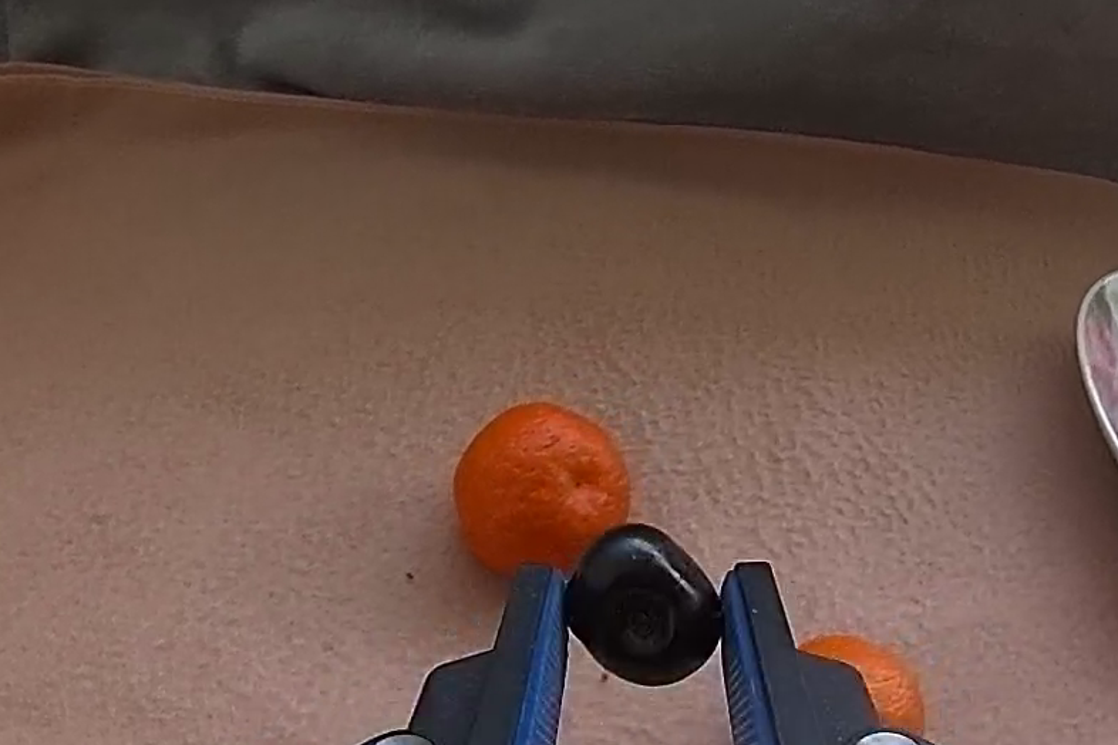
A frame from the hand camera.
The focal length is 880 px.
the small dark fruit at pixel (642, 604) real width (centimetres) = 2.3
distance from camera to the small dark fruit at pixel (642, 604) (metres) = 0.117
